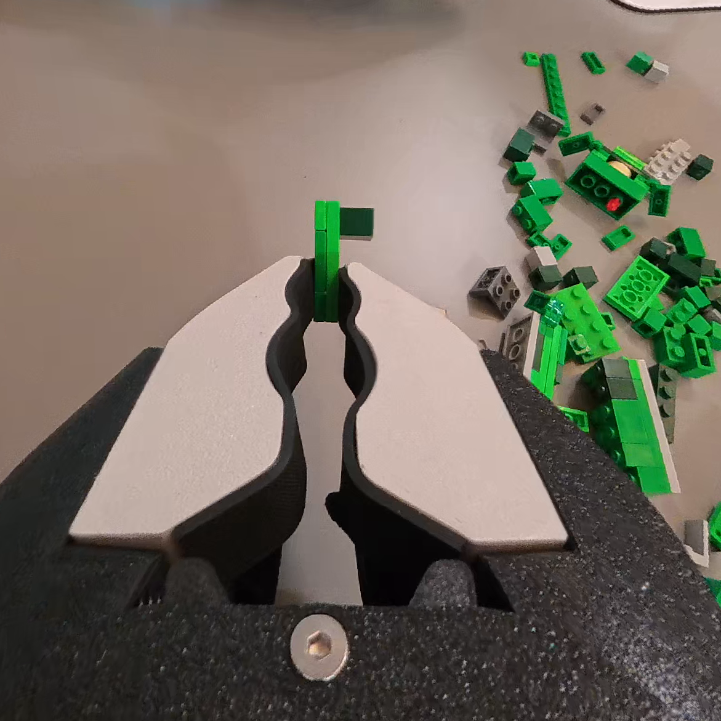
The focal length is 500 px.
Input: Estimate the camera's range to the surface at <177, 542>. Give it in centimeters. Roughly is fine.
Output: Approximately 6 centimeters.
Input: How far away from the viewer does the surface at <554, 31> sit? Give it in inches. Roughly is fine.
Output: Approximately 12 inches.
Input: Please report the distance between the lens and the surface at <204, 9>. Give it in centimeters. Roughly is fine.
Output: Approximately 24 centimeters.
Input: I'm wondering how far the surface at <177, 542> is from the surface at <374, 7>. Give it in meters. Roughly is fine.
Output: Approximately 0.31 meters.
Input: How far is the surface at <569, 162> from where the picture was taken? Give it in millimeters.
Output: Approximately 260 millimeters.
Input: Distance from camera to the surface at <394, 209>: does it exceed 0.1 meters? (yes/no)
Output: Yes.
